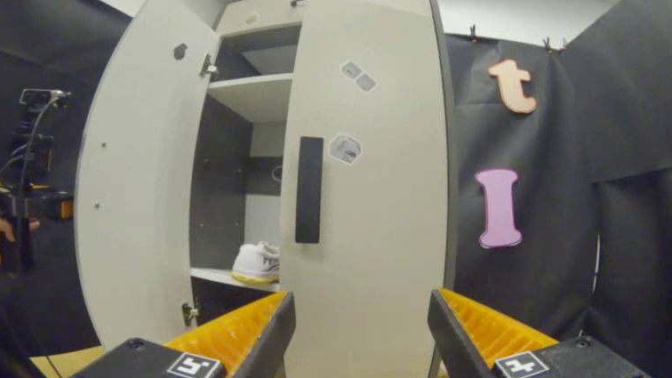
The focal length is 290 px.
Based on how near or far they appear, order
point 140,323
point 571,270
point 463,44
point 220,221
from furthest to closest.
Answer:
point 463,44
point 571,270
point 220,221
point 140,323

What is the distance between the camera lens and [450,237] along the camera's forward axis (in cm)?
43.7

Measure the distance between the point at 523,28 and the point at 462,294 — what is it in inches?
55.04

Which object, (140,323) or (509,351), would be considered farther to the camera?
(140,323)

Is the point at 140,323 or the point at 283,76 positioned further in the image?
the point at 283,76

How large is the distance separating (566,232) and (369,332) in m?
0.927

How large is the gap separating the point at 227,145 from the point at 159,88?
287mm

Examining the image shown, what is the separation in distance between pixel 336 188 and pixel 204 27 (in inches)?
19.67

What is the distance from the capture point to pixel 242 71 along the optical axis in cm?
68.1

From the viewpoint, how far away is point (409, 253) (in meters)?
0.420

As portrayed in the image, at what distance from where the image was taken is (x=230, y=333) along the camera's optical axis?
10.3cm

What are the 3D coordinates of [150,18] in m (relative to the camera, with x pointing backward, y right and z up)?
(-0.325, -0.329, 0.328)

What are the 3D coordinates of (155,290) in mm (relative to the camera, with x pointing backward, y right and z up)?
(-406, -328, -206)

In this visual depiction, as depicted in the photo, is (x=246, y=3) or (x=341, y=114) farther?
(x=246, y=3)

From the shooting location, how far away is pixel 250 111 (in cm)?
70.9

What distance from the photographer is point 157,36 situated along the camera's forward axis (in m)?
0.359

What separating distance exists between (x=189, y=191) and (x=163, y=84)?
247 millimetres

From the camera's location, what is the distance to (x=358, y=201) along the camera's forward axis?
416 millimetres

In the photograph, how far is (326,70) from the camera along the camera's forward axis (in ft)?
1.411

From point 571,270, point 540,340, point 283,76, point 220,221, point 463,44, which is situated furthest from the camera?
point 463,44

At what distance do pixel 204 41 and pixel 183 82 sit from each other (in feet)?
0.431

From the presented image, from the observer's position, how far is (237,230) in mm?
754

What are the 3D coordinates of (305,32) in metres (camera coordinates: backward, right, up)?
(-0.436, -0.060, 0.316)
